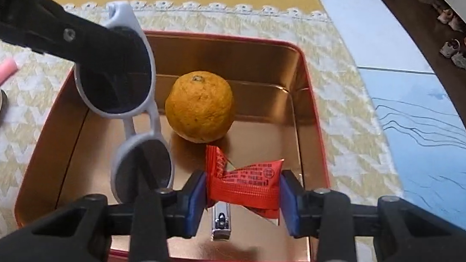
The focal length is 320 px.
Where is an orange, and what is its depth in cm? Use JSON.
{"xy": [199, 106], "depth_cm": 21.7}
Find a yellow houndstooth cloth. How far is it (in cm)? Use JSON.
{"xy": [341, 85], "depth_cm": 33.1}
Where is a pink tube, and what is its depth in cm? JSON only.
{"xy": [5, 70], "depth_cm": 27.7}
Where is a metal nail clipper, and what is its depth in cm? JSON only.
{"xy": [220, 224], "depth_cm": 19.8}
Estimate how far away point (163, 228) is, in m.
0.073
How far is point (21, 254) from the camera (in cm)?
5.1
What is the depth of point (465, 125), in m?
1.372
